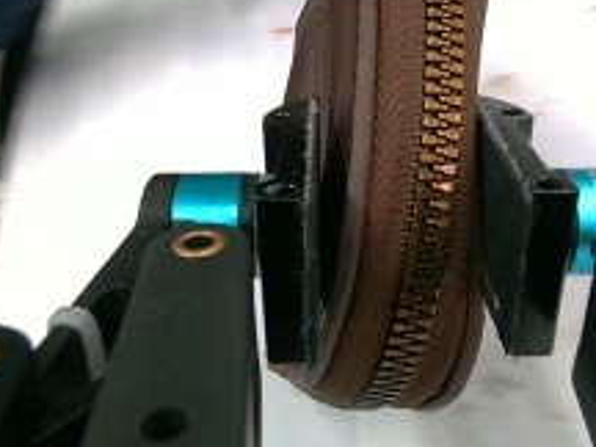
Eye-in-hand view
* **the pouch at (409, 59) depth estimate:** 0.090 m
* **depth margin the spot at (572, 67) over the spot at (315, 346):** 0.101 m
* **the spot at (539, 200) depth estimate:** 0.078 m
* **the spot at (194, 249) observed depth:** 0.076 m
* **measured depth of the spot at (158, 64):** 0.299 m
